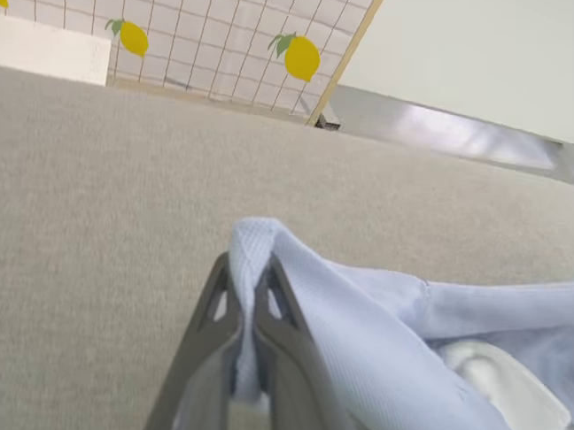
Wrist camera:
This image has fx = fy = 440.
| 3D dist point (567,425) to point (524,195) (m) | 0.304 |
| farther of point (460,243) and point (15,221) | point (460,243) |
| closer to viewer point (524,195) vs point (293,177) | point (293,177) |
